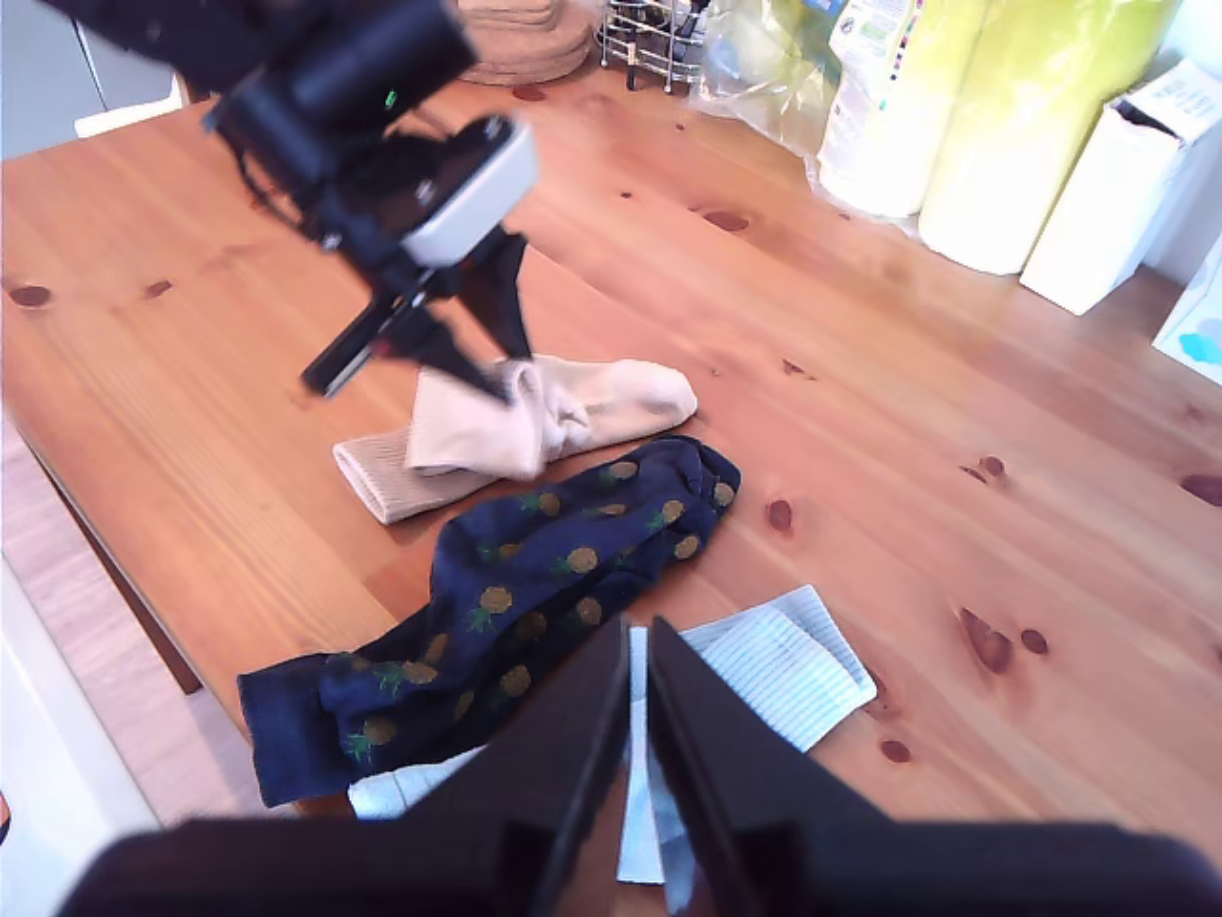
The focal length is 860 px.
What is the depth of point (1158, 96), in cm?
58.1
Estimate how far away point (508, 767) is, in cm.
8.7
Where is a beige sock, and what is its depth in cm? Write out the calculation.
Pixel: (464, 440)
Endpoints: (339, 466), (660, 365)
Size in the image = sqrt((660 - 339)^2 + (466 - 365)^2) = 337 px
Physical size: about 20.8 cm
Distance = focal length * physical size / size in the image = 860 * 20.8 / 337 = 53.1 cm
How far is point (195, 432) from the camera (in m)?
0.533
